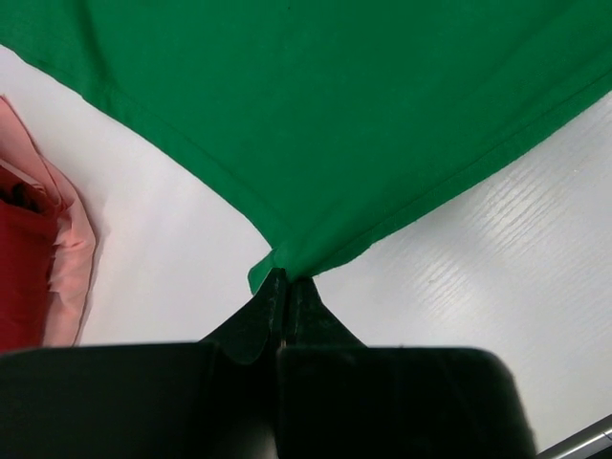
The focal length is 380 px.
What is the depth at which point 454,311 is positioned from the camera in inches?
9.53

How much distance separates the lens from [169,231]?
300mm

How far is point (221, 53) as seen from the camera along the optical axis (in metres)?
0.239

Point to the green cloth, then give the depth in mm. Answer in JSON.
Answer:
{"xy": [335, 116], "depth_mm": 228}

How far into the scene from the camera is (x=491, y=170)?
207 millimetres

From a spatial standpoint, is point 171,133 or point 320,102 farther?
point 171,133

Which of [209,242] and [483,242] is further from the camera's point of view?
[209,242]

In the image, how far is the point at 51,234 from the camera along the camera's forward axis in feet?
0.927

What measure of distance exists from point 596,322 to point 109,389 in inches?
10.38

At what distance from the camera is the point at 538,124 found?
193 mm

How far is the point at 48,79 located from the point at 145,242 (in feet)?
0.486

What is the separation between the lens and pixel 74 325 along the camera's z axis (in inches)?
13.97

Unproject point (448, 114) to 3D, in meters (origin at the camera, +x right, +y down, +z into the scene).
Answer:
(0.077, -0.067, 0.205)

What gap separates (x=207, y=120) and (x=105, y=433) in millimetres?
252

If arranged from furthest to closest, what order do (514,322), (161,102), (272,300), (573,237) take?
(161,102)
(514,322)
(573,237)
(272,300)

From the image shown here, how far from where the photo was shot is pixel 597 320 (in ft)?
0.707

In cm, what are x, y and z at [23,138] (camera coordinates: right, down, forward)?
(-24.1, -8.2, 31.2)

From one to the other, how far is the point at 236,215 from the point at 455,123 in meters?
0.158
